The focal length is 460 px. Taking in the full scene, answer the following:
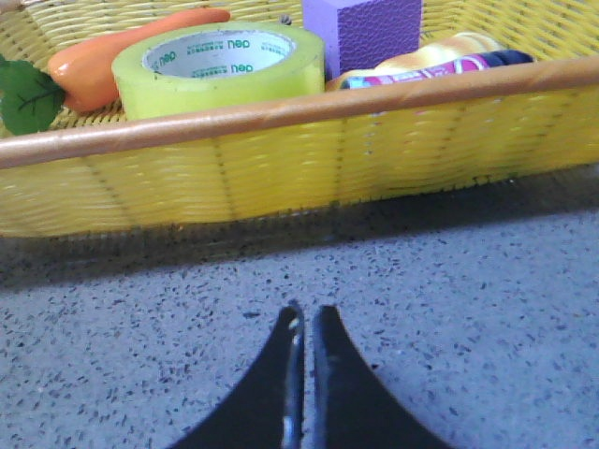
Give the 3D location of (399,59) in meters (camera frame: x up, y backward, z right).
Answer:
(0.085, -0.253, 0.053)

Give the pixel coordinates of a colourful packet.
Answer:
(440,61)

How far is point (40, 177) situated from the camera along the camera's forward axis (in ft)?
0.53

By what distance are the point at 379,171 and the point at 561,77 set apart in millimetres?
71

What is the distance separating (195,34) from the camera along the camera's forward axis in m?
0.28

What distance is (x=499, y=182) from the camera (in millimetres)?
230

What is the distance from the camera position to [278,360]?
0.09 meters

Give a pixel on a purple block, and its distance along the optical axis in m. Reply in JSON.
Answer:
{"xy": [364, 28], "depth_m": 0.291}

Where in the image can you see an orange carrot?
(113,56)

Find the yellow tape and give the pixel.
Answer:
(220, 70)

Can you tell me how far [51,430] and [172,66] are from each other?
20.3 cm

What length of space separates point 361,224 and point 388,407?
0.14 m

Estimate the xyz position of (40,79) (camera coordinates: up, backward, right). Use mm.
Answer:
(84, -288, -164)

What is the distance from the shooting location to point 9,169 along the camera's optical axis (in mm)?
154

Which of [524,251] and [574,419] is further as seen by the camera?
[524,251]

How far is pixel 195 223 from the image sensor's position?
0.21 metres

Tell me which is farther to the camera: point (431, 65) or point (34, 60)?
point (34, 60)

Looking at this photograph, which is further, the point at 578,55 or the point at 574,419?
the point at 578,55

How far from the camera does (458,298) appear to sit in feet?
0.58

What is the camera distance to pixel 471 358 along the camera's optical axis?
0.15 metres

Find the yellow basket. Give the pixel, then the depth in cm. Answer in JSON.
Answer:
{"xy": [282, 159], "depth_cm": 17.1}

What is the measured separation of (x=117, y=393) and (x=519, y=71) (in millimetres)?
171
